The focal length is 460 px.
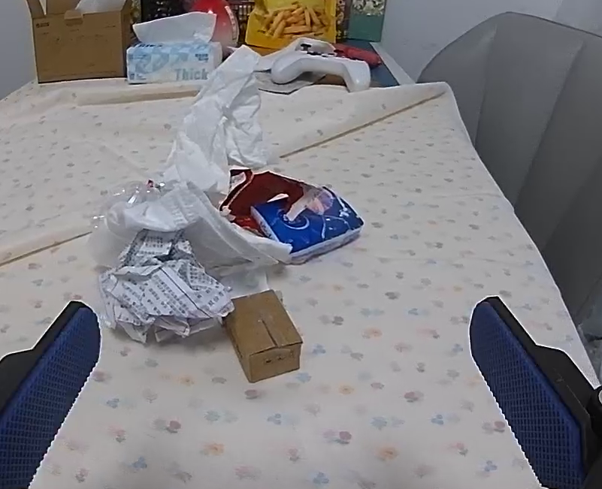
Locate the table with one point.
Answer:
[283,483]

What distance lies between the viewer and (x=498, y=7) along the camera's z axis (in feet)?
3.364

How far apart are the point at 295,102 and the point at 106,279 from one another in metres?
0.429

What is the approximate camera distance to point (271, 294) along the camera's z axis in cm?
28.0

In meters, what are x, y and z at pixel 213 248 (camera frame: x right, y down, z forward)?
(-0.051, 0.003, 0.270)

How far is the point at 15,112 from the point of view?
52.3 centimetres

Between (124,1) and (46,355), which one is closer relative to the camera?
(46,355)

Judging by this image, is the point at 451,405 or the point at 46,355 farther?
the point at 451,405

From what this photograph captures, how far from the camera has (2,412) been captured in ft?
0.217

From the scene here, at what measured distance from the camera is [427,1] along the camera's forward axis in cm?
102.3

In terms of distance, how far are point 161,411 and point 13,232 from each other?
219mm

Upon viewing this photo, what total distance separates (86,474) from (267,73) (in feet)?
2.133

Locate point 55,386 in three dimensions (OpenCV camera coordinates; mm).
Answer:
(-52, 32, 86)

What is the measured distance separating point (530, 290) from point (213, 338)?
23.8cm

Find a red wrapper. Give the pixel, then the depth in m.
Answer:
(257, 194), 0.351 m

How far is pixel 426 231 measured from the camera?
389 millimetres

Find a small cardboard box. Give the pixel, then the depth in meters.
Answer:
(264,345), 0.246 meters

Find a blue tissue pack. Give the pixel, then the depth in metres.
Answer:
[310,224], 0.345 metres

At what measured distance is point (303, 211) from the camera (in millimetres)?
357

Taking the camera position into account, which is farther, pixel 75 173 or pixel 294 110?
pixel 294 110

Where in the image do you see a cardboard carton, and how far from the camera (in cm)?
(80, 32), 61.8 cm

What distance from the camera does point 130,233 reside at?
0.259 m
